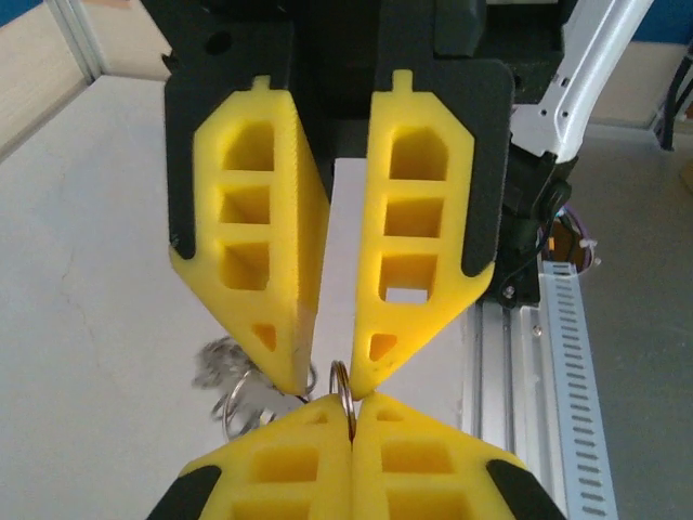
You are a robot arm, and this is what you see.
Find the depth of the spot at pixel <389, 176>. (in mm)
That's 82 millimetres.
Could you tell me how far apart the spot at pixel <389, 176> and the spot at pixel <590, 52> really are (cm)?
Somewhere around 36.5 centimetres.
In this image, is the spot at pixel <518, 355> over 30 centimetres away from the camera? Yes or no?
yes
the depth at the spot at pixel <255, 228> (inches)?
Approximately 3.4 inches.
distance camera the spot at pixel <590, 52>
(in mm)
Somewhere near 349 millimetres.
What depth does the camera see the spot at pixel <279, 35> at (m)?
Roughly 0.086 metres.
